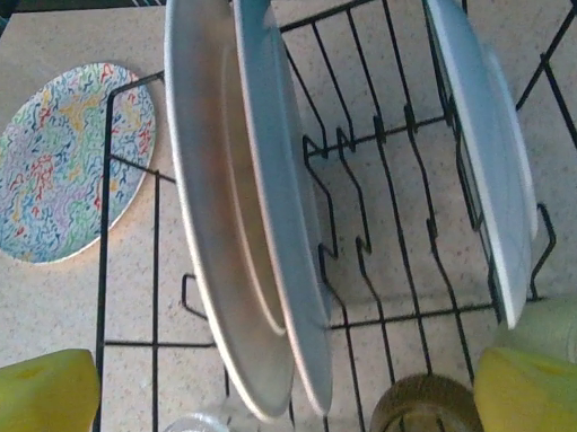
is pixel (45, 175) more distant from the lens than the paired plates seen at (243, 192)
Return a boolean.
True
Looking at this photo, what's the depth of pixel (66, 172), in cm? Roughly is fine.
Pixel (66, 172) sits about 50 cm away.
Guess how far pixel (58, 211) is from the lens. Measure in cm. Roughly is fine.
Roughly 49 cm.
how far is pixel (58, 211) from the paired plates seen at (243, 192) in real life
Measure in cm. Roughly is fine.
Best guess: 38 cm.
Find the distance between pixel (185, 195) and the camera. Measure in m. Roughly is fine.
Pixel (185, 195) sits about 0.14 m away.
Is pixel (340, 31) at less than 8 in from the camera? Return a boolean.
False
